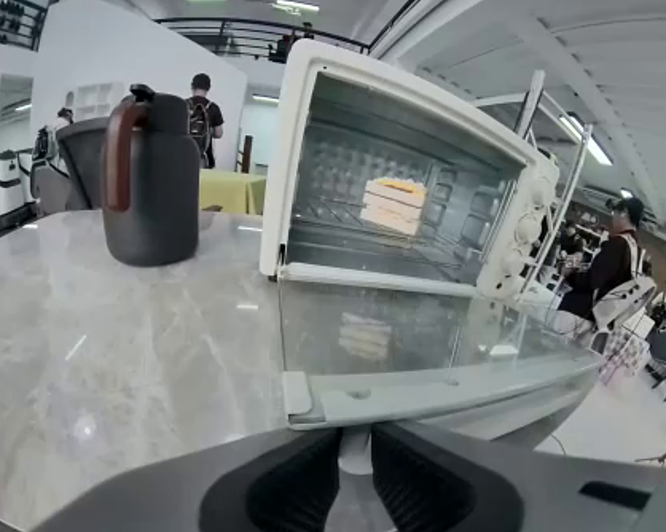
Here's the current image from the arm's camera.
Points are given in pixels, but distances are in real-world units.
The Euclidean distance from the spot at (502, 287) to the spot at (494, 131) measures 25.6 cm.
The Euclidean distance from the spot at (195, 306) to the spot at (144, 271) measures 12.0 cm.
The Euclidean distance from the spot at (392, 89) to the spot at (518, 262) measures 32.6 cm.
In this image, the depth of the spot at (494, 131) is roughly 25.3 cm.
